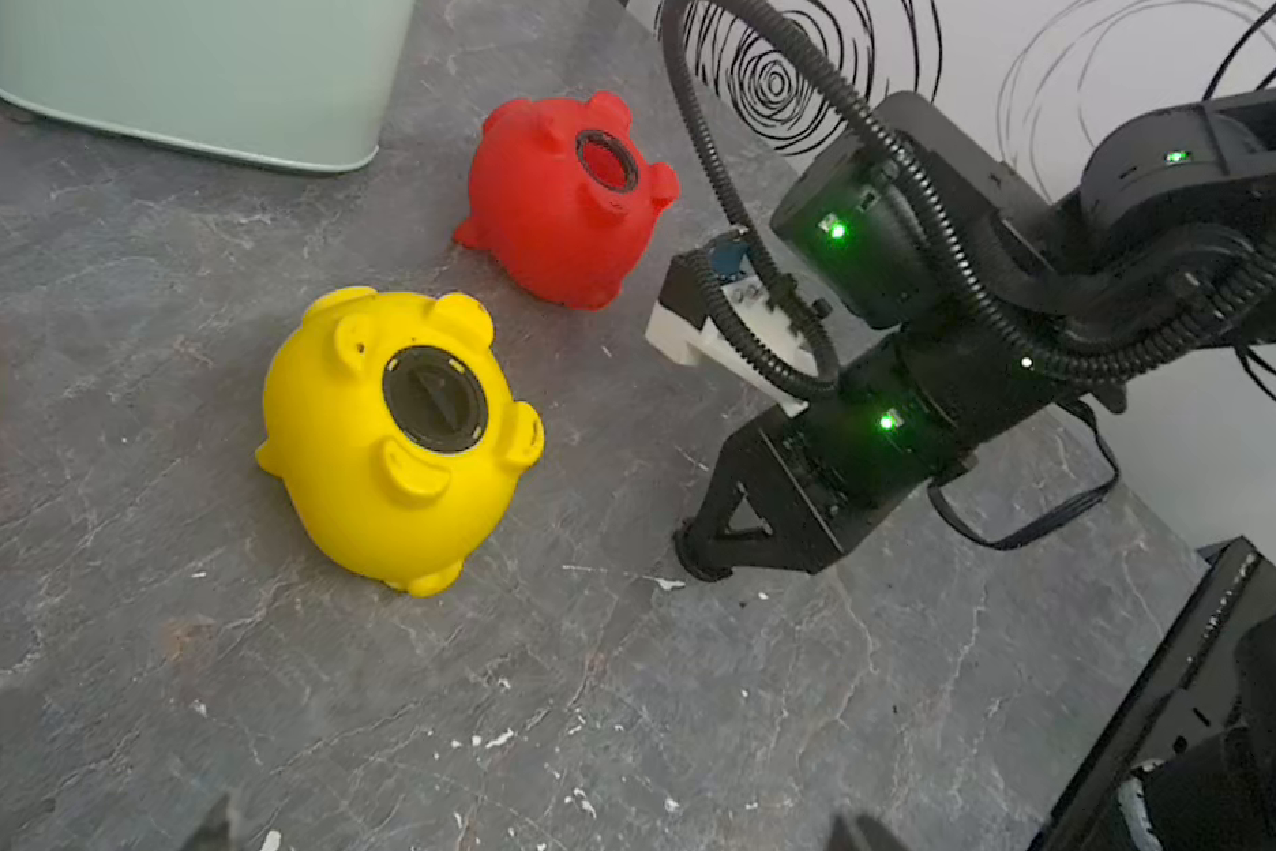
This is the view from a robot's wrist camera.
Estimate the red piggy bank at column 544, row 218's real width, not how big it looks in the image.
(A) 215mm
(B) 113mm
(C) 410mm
B
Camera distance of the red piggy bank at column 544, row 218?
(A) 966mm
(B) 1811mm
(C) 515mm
C
